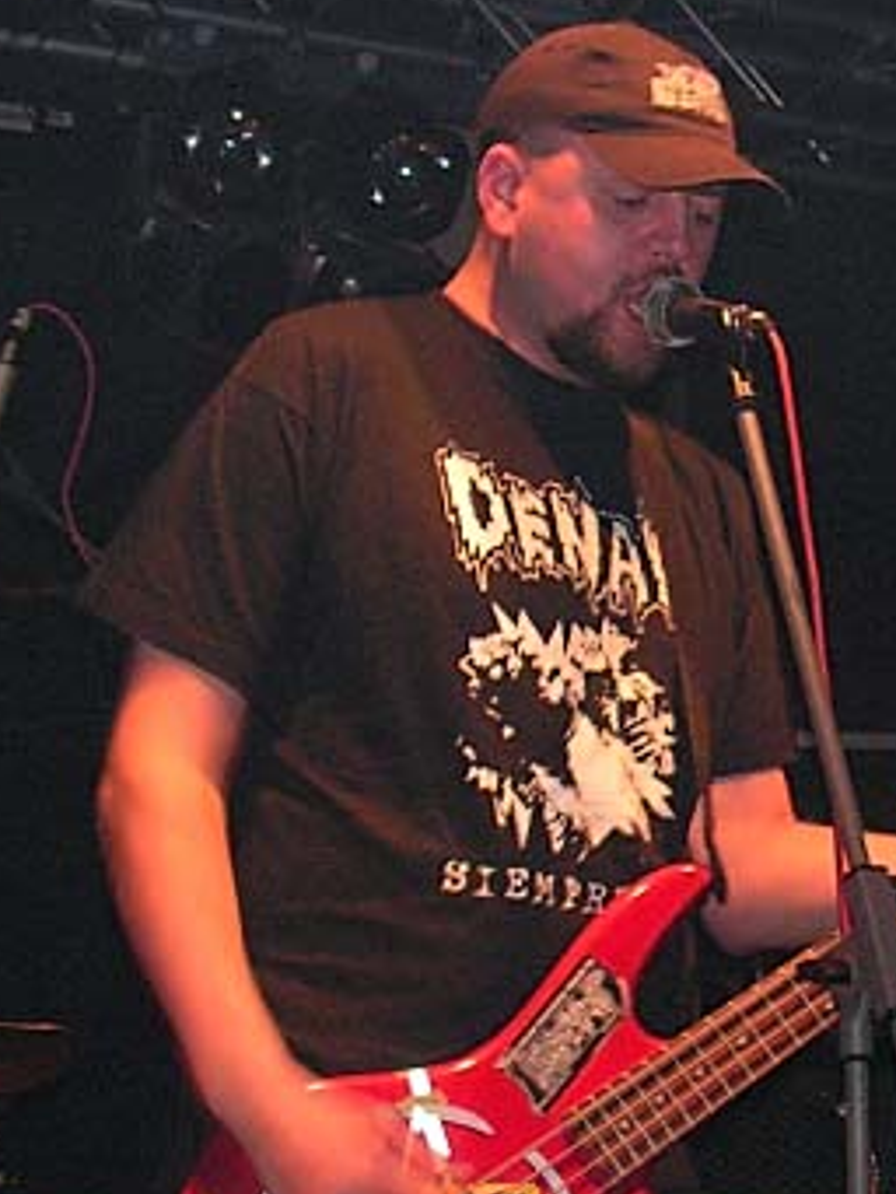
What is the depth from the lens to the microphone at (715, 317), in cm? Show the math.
Opposite edges: (646, 296), (774, 339)
True size parallel to the image plane ≈ 9.6 cm
Size in pixels = √((774 - 646)² + (339 - 296)²) = 135 px
Focal length ≈ 2760 px
Depth = focal length · true size / size in pixels = 2760 · 9.6 / 135 = 196.3 cm
